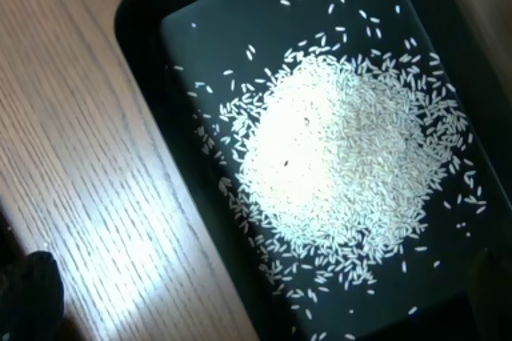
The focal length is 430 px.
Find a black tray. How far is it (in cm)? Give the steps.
Location: (203, 11)
Opposite edges: (203, 218), (492, 74)
Size in the image = √((492 - 203)² + (218 - 74)²) = 323 px
True size ≈ 19.7 cm
Distance = focal length × true size / size in the image = 430 × 19.7 / 323 = 26.2 cm
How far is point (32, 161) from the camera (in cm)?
29.8
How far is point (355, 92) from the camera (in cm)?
28.1
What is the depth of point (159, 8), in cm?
28.1
